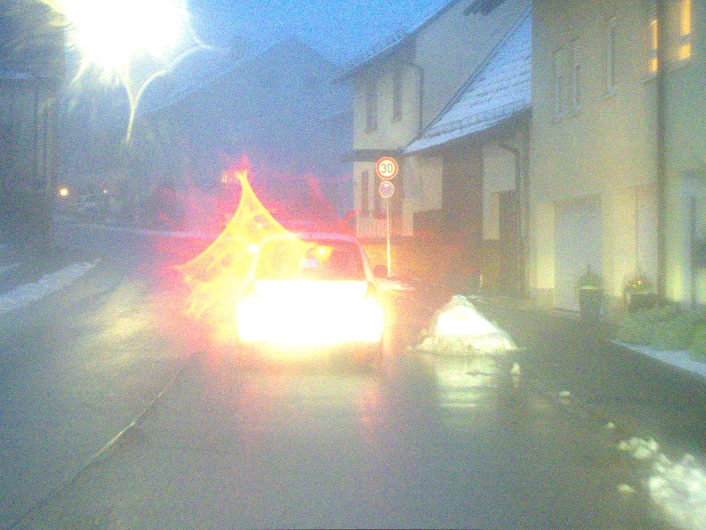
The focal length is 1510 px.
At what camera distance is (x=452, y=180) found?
37.9 meters

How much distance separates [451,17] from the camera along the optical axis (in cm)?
4031

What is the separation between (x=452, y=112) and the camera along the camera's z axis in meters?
40.4

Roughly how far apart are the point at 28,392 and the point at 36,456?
3.96 meters

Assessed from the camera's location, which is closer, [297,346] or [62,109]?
[297,346]

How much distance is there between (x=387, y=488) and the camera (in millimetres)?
8803

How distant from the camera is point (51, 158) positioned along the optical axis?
49.6m

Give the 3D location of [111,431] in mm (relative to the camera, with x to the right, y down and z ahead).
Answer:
(-1755, 1201, 11026)

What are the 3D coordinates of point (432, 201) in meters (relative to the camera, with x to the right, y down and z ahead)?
(2.10, -1.67, 40.10)

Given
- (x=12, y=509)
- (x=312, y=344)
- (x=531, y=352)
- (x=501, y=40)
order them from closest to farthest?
(x=12, y=509)
(x=312, y=344)
(x=531, y=352)
(x=501, y=40)

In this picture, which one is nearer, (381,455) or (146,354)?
(381,455)

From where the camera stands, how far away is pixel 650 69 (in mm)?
22562

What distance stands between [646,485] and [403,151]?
31.8 metres

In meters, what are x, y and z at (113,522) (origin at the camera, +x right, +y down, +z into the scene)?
(-1.23, 1.31, 7.78)

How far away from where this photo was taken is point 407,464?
9.72 metres

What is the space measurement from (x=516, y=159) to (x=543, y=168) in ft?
5.74

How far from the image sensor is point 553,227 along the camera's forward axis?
97.0 feet

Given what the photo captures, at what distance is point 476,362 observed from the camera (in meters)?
17.9

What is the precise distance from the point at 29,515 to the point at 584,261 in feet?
70.0

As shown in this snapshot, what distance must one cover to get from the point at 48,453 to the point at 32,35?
1673 inches

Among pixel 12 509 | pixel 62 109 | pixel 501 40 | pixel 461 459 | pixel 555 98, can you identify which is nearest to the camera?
pixel 12 509

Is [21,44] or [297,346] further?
[21,44]

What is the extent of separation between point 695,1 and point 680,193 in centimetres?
263
